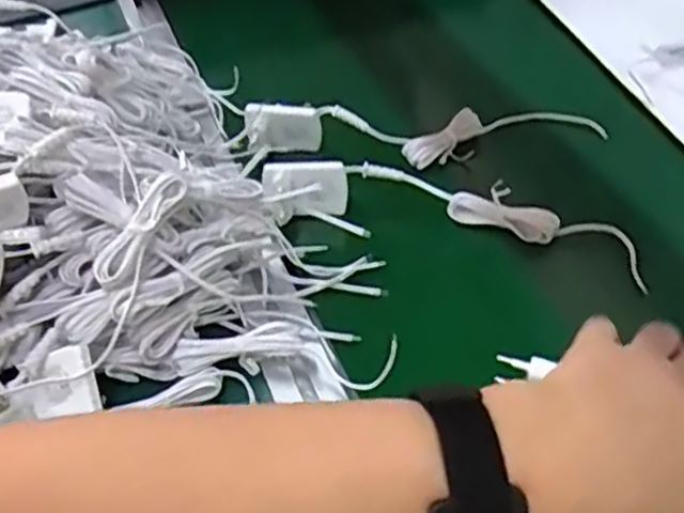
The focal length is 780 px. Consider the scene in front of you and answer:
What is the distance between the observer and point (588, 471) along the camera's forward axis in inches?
10.78

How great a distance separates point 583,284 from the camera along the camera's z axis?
0.521 m

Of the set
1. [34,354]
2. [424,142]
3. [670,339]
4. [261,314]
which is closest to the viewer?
[670,339]

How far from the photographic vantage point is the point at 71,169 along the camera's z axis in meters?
0.451

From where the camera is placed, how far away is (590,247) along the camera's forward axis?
0.530 meters

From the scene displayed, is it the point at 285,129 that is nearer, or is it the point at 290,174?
the point at 290,174

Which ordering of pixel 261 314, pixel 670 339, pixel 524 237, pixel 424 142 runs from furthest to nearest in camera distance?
pixel 424 142, pixel 524 237, pixel 261 314, pixel 670 339

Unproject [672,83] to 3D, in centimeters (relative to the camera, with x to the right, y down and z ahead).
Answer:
(28.7, -15.0, 68.2)

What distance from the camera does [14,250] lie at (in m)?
0.438

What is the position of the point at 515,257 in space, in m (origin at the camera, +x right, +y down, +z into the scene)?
(0.121, 0.000, 0.545)

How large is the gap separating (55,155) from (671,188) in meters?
0.430

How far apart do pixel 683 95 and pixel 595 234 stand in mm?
214

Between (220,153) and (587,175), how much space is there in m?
0.285

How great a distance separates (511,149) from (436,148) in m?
0.064

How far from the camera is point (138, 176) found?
45.6cm

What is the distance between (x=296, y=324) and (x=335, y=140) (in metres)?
0.211

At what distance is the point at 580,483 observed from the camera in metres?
0.272

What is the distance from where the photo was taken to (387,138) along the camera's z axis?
610 mm

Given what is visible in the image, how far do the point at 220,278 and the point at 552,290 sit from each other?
0.222m

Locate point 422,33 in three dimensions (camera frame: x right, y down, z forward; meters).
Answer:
(0.098, -0.271, 0.948)

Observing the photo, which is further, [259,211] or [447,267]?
[447,267]

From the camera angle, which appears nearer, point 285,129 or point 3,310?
point 3,310

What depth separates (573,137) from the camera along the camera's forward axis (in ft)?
2.046
